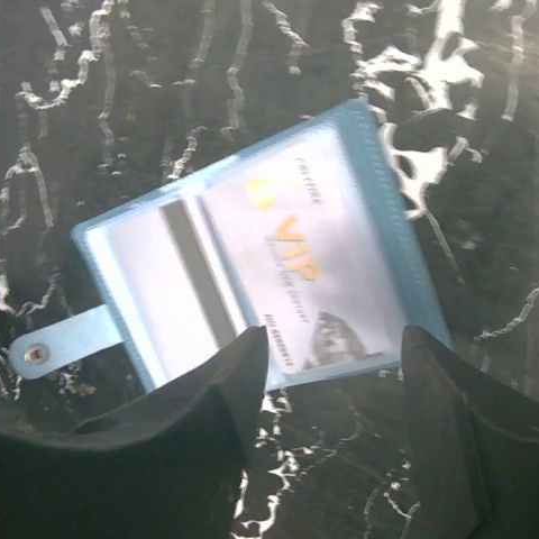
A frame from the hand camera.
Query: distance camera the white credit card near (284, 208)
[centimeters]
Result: Looks like 20.2 cm.
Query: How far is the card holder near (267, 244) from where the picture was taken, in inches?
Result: Around 8.2 in.
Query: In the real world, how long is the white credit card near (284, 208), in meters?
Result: My estimate is 0.094 m.
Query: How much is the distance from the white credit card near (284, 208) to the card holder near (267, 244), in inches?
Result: ~0.7 in
